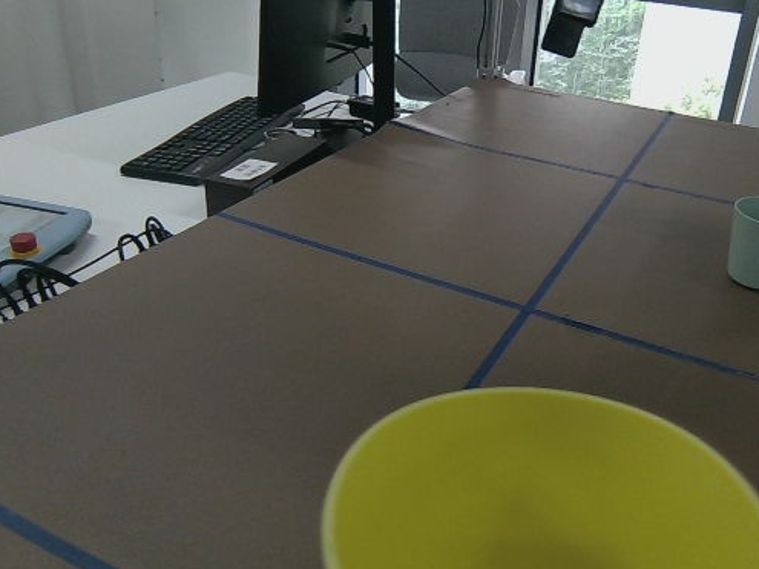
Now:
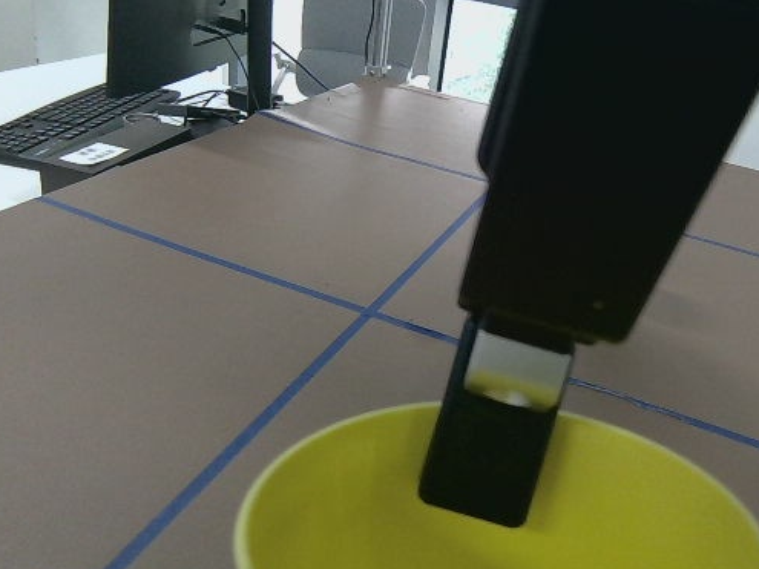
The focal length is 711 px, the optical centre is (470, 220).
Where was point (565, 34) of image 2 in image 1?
moved
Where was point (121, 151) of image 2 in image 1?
[272, 165]
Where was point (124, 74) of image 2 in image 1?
[271, 94]
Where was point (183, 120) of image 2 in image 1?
[313, 132]
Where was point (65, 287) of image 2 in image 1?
[260, 294]
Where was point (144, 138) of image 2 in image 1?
[289, 152]
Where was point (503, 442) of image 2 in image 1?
moved
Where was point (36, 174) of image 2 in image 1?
[201, 190]
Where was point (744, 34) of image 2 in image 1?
moved
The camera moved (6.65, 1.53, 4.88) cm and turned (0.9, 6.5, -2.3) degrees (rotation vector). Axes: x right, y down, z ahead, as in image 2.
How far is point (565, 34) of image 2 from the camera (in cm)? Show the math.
Same point in image 1: it moved, so can't triangulate
Estimated depth ≈ 8.6 cm
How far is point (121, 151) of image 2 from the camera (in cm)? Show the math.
Same point in image 1: (272, 165)
Lens distortion: small
Without the rotation = (272, 165) rotated by (-0.9, -6.5, 2.3) degrees = (184, 164)
Parallax in x = 184 - 121 = 63 px
Pixels from centre = 184 - 470 = -286 px
Depth = (focal length × move right - pixels from centre × move ahead) / parallax = (711 × 6.65 - (-286) × 4.88) / 63 = (4728.15 - (-1395.68)) / 63 = 6123.83 / 63 = 97.2 cm
